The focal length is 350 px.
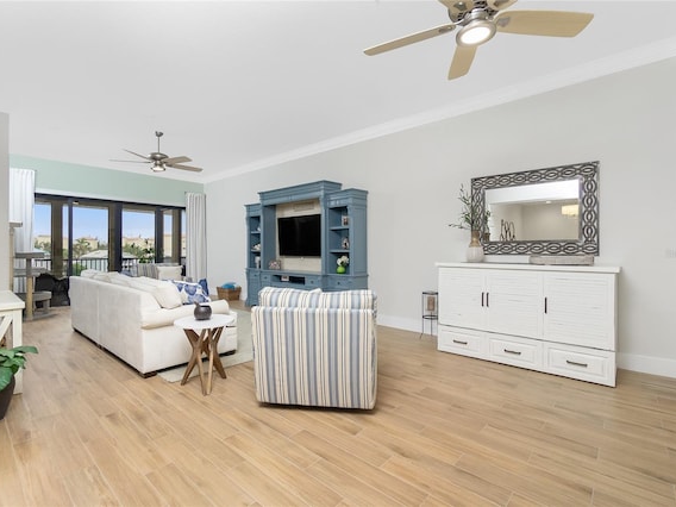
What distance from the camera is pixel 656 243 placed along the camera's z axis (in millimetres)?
3132

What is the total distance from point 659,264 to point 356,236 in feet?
10.6

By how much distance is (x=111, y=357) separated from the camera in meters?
3.56

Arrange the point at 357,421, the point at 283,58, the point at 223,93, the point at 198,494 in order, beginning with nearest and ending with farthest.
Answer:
the point at 198,494
the point at 357,421
the point at 283,58
the point at 223,93

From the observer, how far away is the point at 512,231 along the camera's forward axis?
390cm

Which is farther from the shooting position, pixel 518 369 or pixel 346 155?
pixel 346 155

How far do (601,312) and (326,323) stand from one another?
2367 millimetres

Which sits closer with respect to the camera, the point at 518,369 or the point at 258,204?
the point at 518,369

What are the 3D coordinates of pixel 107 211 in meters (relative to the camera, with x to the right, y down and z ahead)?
(-4.86, -0.89, 7.17)

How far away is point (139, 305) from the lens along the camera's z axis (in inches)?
119

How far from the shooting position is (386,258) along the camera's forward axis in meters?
5.01

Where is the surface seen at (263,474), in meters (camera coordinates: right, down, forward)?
(-0.38, 1.13, 1.77)

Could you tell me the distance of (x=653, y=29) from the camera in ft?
9.46

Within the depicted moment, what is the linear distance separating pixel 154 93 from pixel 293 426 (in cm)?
372

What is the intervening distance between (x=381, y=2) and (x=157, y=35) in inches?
70.4

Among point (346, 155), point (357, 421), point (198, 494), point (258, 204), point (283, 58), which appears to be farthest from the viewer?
point (258, 204)

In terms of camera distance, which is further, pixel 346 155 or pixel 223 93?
pixel 346 155

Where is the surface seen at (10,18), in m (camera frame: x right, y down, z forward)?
(-2.47, -1.77, 2.54)

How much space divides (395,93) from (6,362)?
4.20 meters

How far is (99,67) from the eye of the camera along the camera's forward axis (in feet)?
10.6

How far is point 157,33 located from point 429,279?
12.5ft

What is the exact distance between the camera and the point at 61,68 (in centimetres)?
324

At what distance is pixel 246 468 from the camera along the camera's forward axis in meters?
1.82
